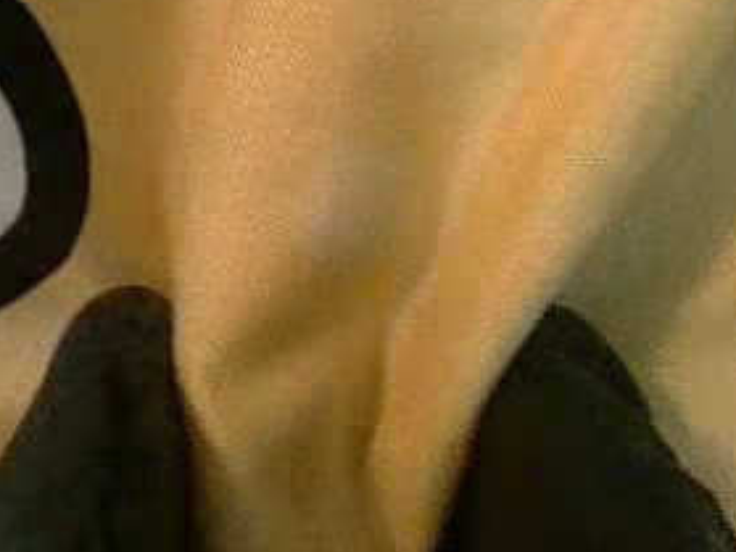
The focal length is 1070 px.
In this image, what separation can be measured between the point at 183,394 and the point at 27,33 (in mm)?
36

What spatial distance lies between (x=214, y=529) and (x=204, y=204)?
2.4cm

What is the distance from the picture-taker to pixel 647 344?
0.091 metres

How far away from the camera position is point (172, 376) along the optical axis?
8.0 cm

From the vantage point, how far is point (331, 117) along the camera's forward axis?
78mm

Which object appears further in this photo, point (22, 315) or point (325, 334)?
point (22, 315)

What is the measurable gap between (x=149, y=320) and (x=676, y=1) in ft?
0.150

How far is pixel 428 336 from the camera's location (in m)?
0.080

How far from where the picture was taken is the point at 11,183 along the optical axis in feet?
0.316

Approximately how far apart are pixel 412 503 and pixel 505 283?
1.8cm

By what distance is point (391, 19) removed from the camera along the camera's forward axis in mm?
78

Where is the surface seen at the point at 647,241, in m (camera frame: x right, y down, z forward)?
(0.022, -0.003, 0.089)

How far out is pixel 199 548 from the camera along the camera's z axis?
0.076m

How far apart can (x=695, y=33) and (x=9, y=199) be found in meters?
0.061

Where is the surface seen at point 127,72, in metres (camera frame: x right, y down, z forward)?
(-0.021, -0.018, 0.090)

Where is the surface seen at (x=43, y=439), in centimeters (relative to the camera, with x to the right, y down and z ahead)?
(-2.3, 1.1, 7.1)

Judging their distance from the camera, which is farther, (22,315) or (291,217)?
(22,315)

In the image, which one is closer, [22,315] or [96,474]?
[96,474]

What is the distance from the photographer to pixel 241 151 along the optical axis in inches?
3.12

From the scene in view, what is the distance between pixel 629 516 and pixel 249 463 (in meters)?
0.026

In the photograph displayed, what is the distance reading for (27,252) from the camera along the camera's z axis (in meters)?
0.099
